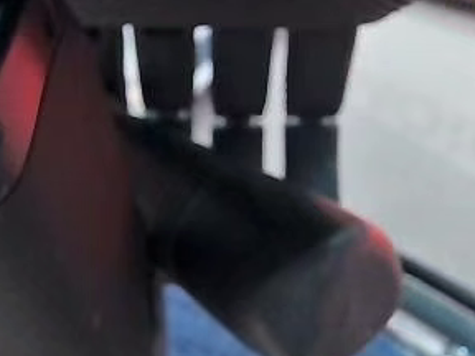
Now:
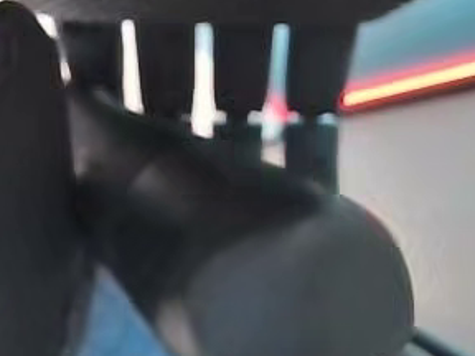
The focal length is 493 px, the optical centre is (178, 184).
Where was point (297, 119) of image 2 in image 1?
moved
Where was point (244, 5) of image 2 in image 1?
on the gripper
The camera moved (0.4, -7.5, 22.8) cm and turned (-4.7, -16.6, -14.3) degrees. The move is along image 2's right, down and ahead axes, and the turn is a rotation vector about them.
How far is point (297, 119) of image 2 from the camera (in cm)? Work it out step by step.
Same point in image 1: it moved, so can't triangulate
Depth: about 11.7 cm
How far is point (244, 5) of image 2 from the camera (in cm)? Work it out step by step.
Same point in image 1: it moves with the camera, so can't triangulate
Depth: about 6.8 cm
